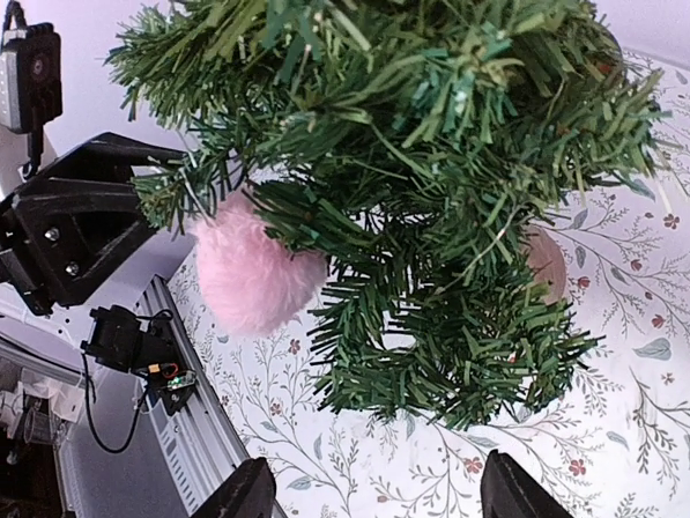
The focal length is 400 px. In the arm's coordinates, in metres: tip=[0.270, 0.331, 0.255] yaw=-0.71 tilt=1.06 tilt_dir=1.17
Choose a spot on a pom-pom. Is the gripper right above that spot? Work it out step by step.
Pom-pom: pixel (257, 283)
Spot straight below the gripper: (521, 472)
Gap right in the image ≈ -0.038 m
Gap up in the image ≈ 0.063 m
Image right, in the arm's axes = (cos(yaw), sin(yaw)) = (cos(-0.71), sin(-0.71)) = (0.758, -0.652)
Image up, in the arm's axes = (-sin(yaw), cos(yaw)) = (0.652, 0.758)
Move = gap right × image right + gap up × image up = -0.038 × (0.758, -0.652) + 0.063 × (0.652, 0.758) = (0.012, 0.073) m
Goal = tip + move = (0.270, 0.331) + (0.012, 0.073) = (0.282, 0.404) m
Length of the move = √(0.012² + 0.073²) = 0.074 m
Lined up (within 0.02 m)? 0.074 ≥ 0.02, so no
